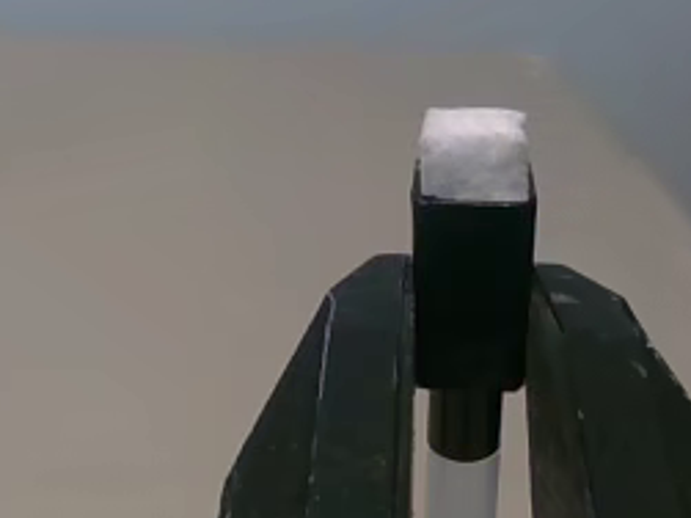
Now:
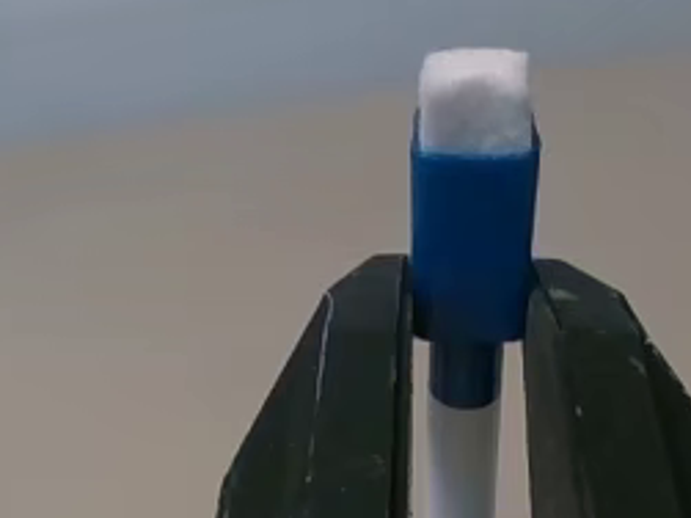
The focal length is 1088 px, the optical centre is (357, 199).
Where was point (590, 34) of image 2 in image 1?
[238, 18]
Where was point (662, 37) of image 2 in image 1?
[304, 33]
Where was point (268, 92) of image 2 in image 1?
out of view
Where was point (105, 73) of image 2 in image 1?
out of view
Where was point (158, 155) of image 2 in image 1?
out of view
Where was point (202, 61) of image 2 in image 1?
out of view
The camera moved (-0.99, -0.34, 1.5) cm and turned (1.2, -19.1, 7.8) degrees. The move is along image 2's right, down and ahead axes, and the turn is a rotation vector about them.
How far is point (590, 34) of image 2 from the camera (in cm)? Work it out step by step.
Match in image 1: (238, 18)
Lens distortion: small
Corrected for the turn = (238, 18) rotated by (-1.2, 19.1, -7.8) degrees = (581, 32)
Disparity in x = 581 − 590 = -9 px, too small to triangulate
Depth ≈ 137.6 cm
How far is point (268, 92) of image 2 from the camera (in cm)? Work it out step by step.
Match in image 1: out of view, so can't triangulate
Depth ≈ 146.1 cm
